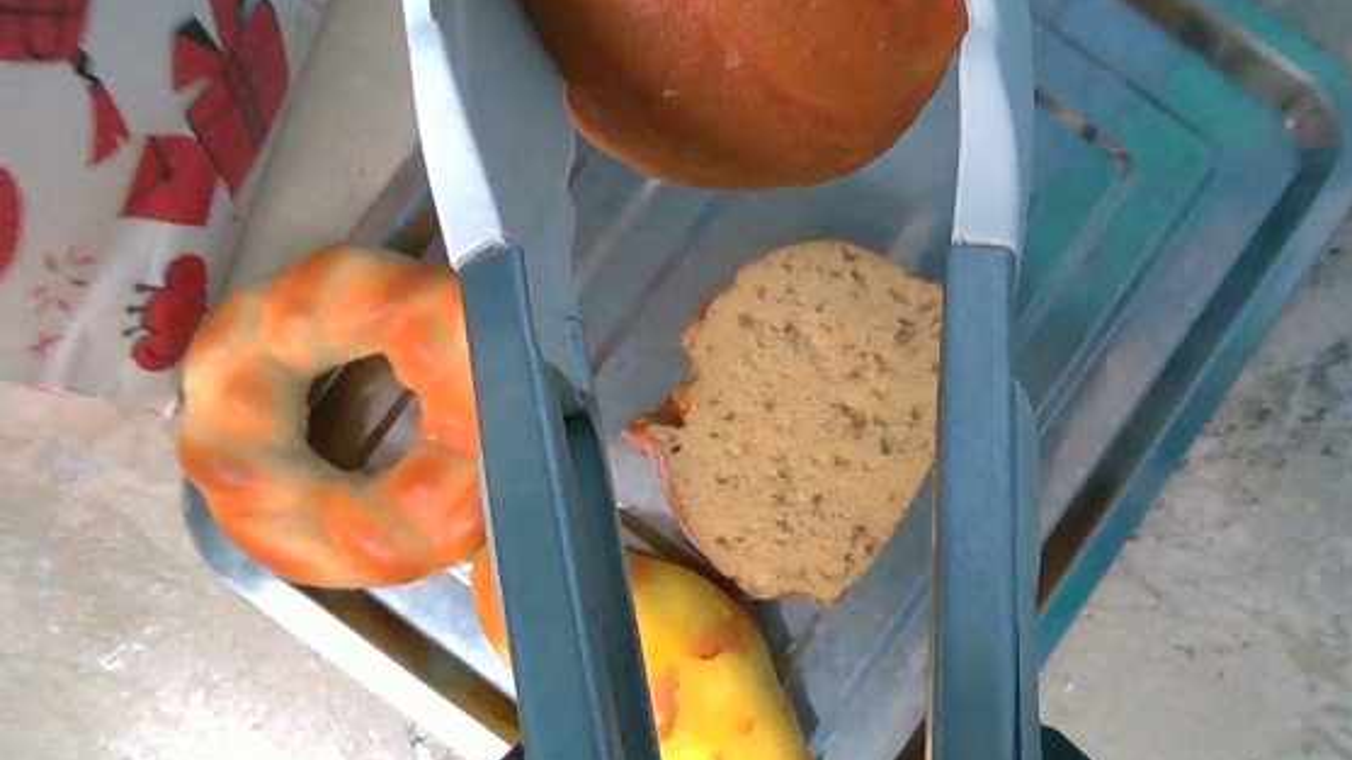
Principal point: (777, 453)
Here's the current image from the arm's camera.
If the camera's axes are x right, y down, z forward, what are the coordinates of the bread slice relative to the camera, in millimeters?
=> (4, -2, 288)
